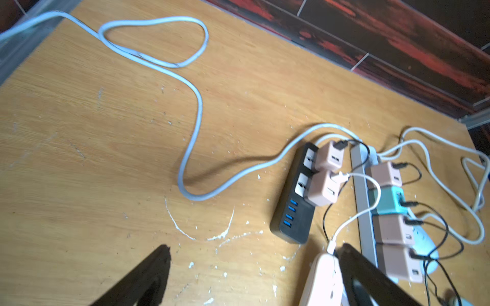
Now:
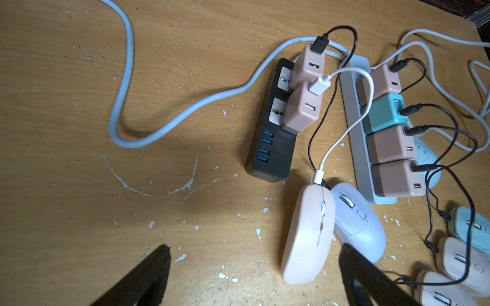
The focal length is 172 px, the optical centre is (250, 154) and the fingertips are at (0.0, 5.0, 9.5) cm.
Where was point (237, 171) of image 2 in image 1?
[263, 229]
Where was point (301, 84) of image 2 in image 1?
[324, 170]
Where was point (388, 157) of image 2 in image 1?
[390, 240]
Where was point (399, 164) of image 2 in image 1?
[399, 248]
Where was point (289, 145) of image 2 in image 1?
[309, 215]
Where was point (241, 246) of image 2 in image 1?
[258, 299]
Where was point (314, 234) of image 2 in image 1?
[325, 301]
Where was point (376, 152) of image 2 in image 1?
[380, 233]
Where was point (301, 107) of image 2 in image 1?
[324, 190]
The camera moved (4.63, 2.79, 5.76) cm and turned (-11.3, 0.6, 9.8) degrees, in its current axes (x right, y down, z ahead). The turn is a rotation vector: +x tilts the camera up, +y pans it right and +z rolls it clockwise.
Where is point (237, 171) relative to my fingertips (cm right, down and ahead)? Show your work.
Same point in image 1: (263, 229)
Lens distortion: small
Corrected for the turn = (263, 229) rotated by (11.3, -0.6, -9.8) degrees = (269, 189)
Disparity in x = 269 - 237 = 32 px
Pixels from centre = 269 - 250 = 19 px
Depth = (focal length · move right - pixels from centre · move ahead) / disparity = (172 · 4.63 - 19 · 5.76) / 32 = (796.36 - 109.44) / 32 = 686.92 / 32 = 21.5 cm
Right of the camera = (x - centre x) · depth / focal length = (237 - 250) · 21.5 / 172 = -1.6 cm
Down from the camera = (y - centre y) · depth / focal length = (171 - 154) · 21.5 / 172 = 2.1 cm
From the fingertips = (right, down, depth) - fingertips = (-1.6, 2.1, 21.5) - (0.0, 5.0, 9.5) = (-1.6, -2.9, 12.0) cm
Between the fingers? no
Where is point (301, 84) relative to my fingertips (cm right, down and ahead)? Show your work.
Same point in image 1: (324, 170)
Lens distortion: small, but non-square pixels can throw off triangulation
Depth ≈ 18.9 cm
Right of the camera ≈ 5.6 cm
Down from the camera ≈ -7.3 cm
From the fingertips = (right, down, depth) - fingertips = (5.6, -7.3, 18.9) - (0.0, 5.0, 9.5) = (5.6, -12.3, 9.4) cm
Between the fingers? no
